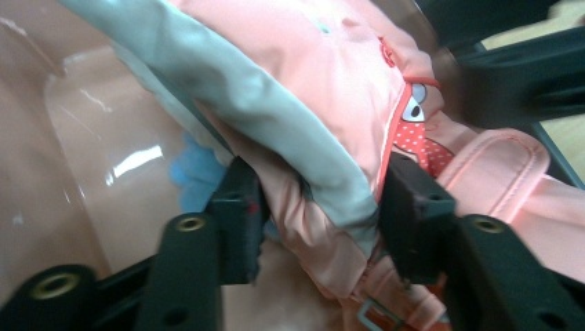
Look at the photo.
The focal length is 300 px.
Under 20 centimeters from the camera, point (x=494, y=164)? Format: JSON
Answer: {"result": true}
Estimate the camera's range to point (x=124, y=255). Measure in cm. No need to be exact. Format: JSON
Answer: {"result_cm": 15}
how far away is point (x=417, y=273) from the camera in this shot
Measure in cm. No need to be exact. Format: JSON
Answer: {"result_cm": 8}
